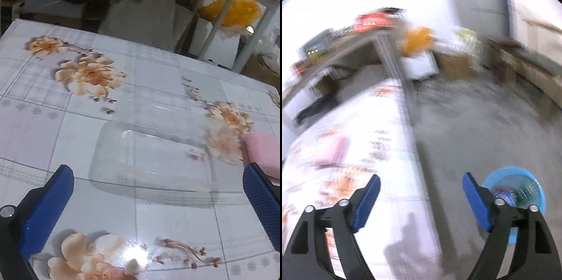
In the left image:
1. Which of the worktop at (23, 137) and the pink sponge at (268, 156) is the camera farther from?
the pink sponge
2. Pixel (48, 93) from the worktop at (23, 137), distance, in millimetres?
87 mm
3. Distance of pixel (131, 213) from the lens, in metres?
0.223 m
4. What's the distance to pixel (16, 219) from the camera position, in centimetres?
6.8 cm
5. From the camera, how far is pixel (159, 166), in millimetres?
274 mm
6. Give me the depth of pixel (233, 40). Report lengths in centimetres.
139.6 cm
